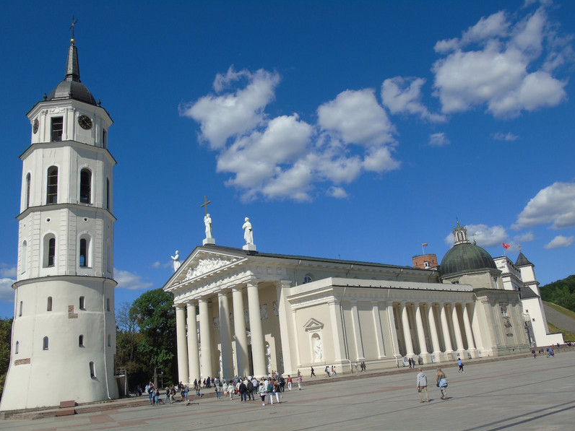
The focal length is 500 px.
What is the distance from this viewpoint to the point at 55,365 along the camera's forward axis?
3044 centimetres

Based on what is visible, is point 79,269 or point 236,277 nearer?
point 79,269

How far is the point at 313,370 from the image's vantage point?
4002 centimetres

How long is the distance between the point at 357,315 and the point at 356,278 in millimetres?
8732

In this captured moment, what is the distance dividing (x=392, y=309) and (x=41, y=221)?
30135 mm

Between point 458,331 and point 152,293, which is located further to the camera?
point 152,293

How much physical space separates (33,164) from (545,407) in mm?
33672

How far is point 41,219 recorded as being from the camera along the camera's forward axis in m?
33.2

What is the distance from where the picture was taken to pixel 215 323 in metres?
52.3

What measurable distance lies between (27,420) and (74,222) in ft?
42.8

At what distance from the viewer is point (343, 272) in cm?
4936

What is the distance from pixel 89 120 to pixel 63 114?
5.75 feet

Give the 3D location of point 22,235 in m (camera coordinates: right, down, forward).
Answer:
(-18.37, 1.40, 34.56)

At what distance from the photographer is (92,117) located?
36.6 metres

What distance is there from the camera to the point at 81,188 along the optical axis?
35086 mm

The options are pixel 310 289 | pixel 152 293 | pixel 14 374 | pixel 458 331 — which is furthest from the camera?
pixel 152 293

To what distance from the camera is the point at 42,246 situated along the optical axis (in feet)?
108

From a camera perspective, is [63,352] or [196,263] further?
[196,263]

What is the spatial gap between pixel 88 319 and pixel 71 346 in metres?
1.93

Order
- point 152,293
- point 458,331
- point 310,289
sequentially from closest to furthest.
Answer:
1. point 310,289
2. point 458,331
3. point 152,293

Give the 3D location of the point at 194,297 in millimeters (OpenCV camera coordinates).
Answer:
(-9032, 7952, 48569)

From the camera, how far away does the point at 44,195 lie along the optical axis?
3384cm

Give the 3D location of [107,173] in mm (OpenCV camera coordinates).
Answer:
(-13389, -3120, 37242)
